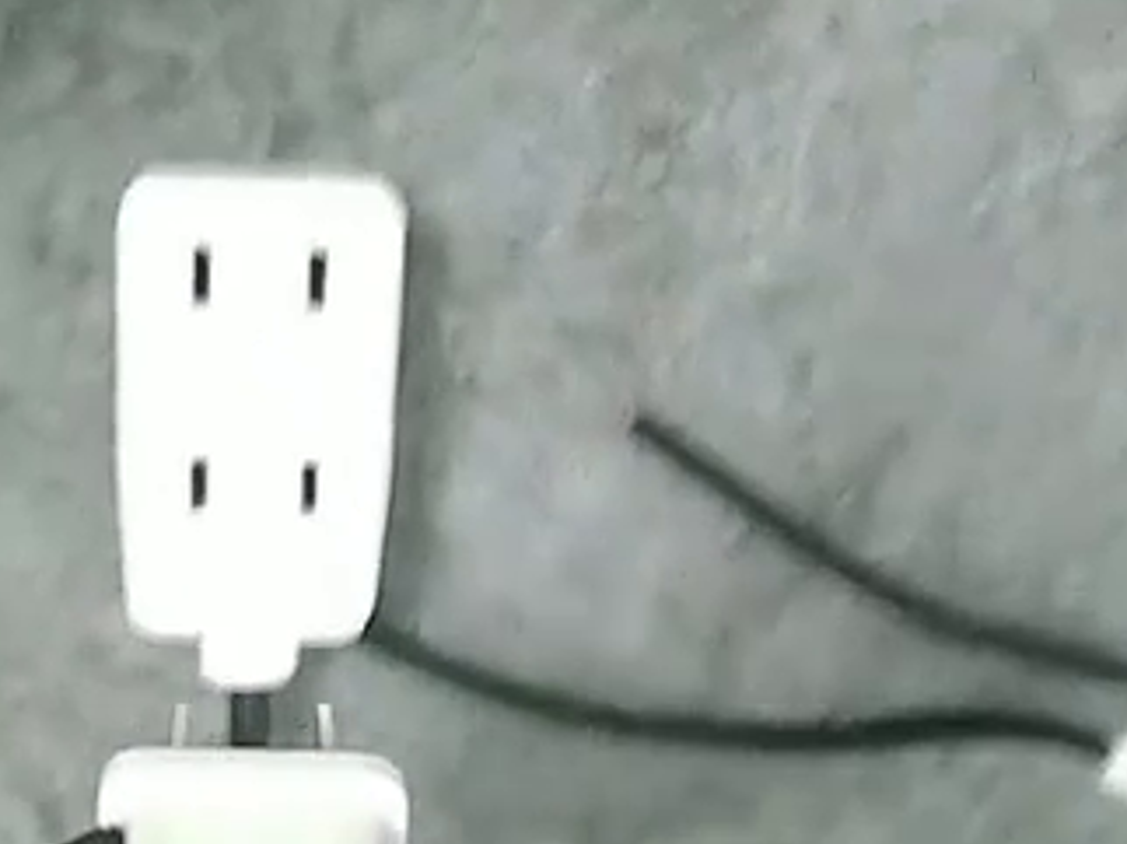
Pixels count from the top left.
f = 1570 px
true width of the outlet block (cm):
2.9
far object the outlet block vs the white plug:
outlet block
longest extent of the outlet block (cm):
5.6
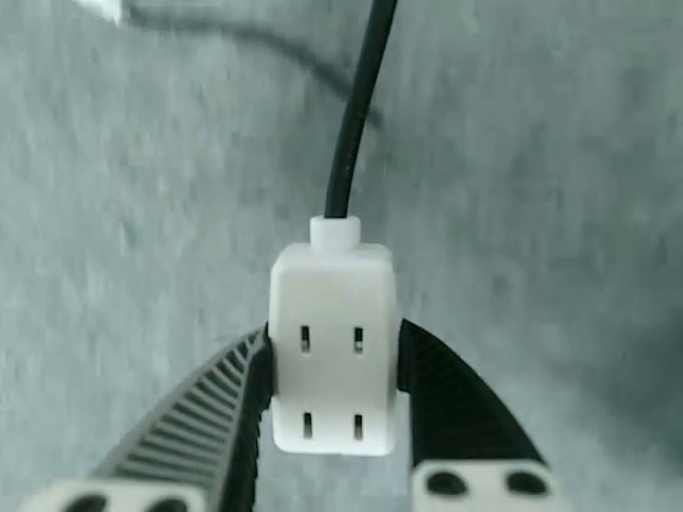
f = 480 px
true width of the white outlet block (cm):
3.2
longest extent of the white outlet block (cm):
5.8
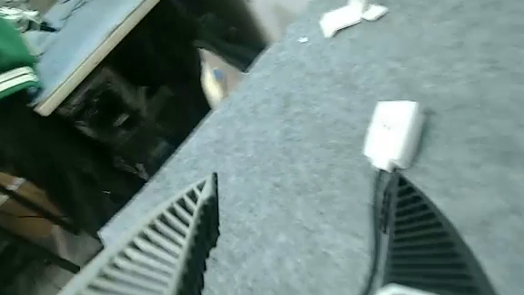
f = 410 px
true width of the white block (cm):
3.8
